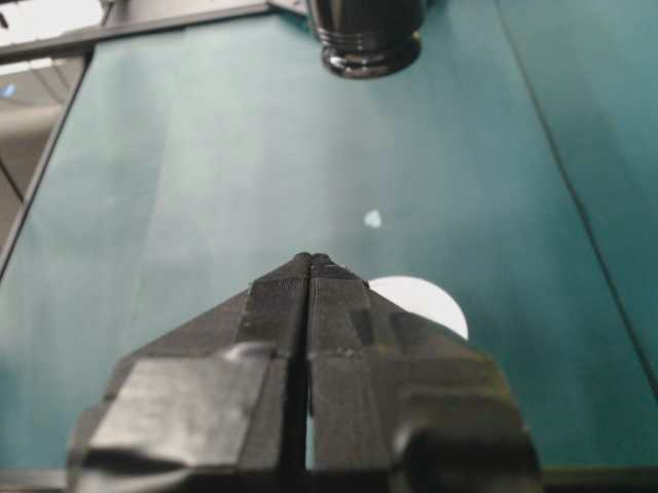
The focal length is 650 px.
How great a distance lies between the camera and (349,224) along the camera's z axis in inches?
19.71

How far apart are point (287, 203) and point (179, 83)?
0.246 metres

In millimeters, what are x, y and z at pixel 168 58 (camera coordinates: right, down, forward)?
(-196, -248, 722)

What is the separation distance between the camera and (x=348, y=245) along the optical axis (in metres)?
0.485

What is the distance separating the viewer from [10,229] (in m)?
0.560

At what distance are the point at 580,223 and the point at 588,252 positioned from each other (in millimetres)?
28

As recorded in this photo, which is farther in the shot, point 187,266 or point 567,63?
point 567,63

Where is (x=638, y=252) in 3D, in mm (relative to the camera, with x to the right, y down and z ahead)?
(204, -17, 440)

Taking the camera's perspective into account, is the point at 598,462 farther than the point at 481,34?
No

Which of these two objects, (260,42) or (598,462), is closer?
(598,462)

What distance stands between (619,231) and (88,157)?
476 mm

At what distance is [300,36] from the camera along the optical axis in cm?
70.6

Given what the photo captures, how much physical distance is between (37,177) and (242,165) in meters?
0.202

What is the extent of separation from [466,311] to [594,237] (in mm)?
112

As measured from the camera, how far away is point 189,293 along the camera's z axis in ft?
1.570

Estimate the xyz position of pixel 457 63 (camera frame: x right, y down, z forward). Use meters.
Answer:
(0.112, -0.209, 0.625)

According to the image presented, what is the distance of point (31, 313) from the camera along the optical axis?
49.0 centimetres

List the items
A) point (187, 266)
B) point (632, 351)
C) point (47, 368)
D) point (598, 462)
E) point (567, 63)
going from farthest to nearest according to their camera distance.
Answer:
point (567, 63), point (187, 266), point (47, 368), point (632, 351), point (598, 462)

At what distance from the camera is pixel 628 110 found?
1.771ft

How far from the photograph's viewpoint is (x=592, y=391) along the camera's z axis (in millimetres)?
377

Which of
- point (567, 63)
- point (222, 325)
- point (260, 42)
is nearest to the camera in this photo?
point (222, 325)

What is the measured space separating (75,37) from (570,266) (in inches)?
25.93

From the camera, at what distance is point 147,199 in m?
0.559
